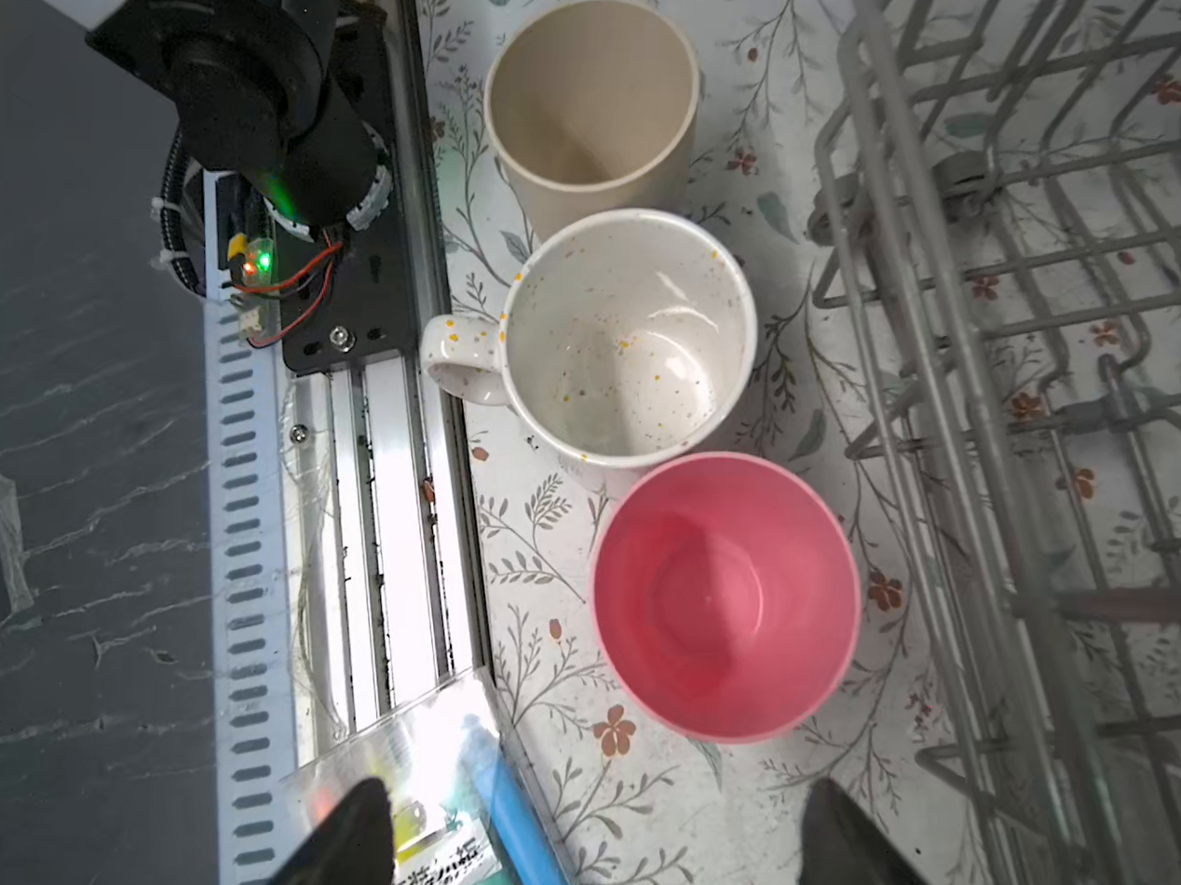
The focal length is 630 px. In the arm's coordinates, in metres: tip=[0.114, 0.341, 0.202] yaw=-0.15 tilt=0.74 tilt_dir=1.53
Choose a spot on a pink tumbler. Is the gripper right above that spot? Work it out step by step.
Pink tumbler: at (724, 594)
Where the gripper would land: (634, 698)
Error right in the picture ≈ 0.041 m
Error up in the picture ≈ 0.042 m
Picture right, in the arm's axes = (cos(yaw), sin(yaw)) = (cos(-0.15), sin(-0.15)) = (0.989, -0.149)
Picture up, in the arm's axes = (-sin(yaw), cos(yaw)) = (0.149, 0.989)
Move = error right * picture right + error up * picture up = 0.041 * (0.989, -0.149) + 0.042 * (0.149, 0.989) = (0.047, 0.035) m
Target = tip + move = (0.114, 0.341) + (0.047, 0.035) = (0.161, 0.376) m
Length of the move = sqrt(0.047^2 + 0.035^2) = 0.059 m
Lined up (within 0.02 m)? 0.059 >= 0.02, so no
